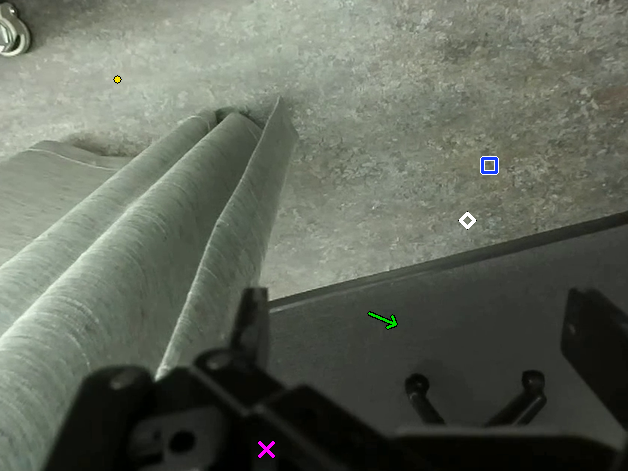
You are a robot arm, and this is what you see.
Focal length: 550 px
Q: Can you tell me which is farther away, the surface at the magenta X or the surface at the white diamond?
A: the surface at the white diamond
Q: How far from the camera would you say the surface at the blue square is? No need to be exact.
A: 136 cm
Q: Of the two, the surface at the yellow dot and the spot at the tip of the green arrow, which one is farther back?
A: the spot at the tip of the green arrow
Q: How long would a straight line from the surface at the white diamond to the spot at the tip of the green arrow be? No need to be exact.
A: 34 cm
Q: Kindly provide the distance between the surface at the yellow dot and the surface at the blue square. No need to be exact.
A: 92 cm
